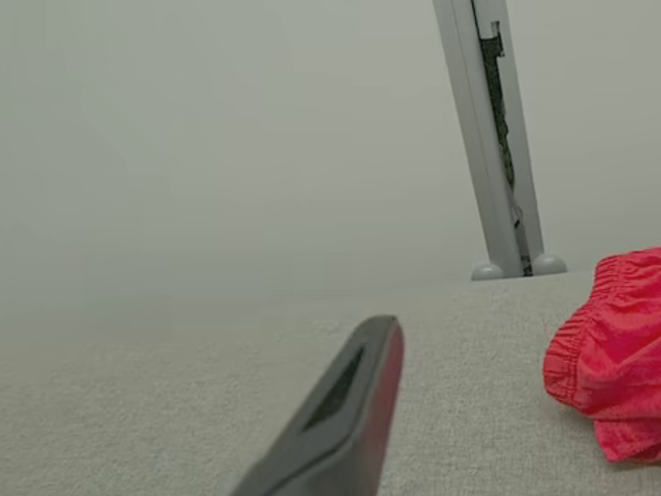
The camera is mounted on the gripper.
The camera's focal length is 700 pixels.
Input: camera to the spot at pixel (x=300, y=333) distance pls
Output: ~48.9 centimeters.
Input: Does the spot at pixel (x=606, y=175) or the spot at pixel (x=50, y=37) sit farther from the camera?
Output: The spot at pixel (x=50, y=37).
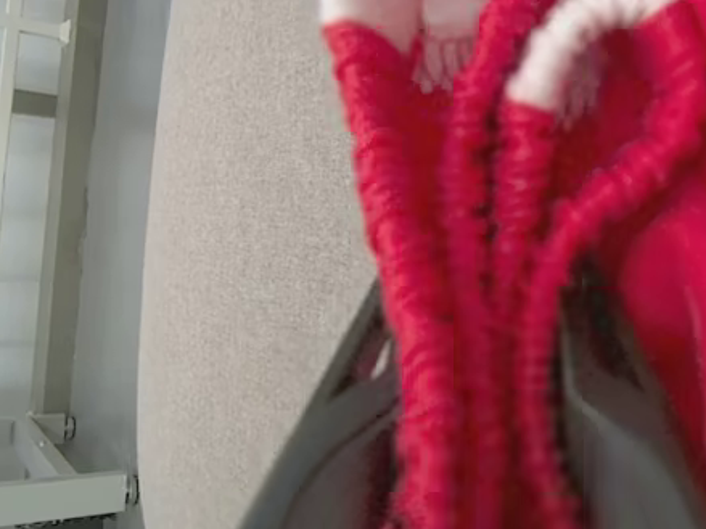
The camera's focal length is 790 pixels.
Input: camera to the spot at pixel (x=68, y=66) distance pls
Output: ~228.5 centimeters.
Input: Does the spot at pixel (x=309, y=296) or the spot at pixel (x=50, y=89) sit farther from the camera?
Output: The spot at pixel (x=50, y=89).
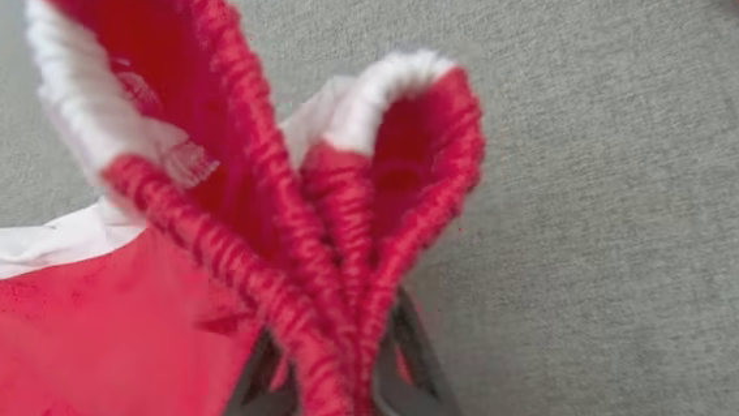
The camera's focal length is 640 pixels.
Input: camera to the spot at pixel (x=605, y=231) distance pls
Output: ~16.3 centimeters.
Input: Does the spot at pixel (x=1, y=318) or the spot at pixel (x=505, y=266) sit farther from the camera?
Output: The spot at pixel (x=1, y=318).
